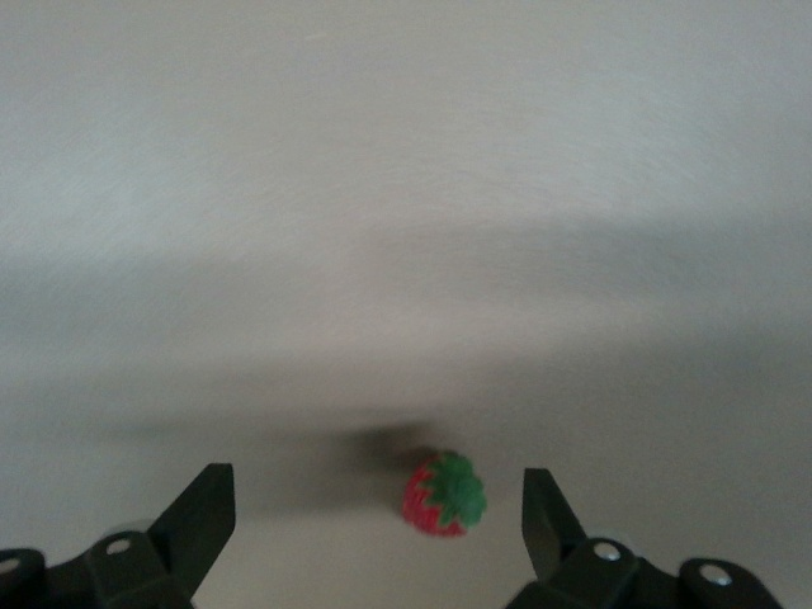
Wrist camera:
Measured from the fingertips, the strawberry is 1.2in away.
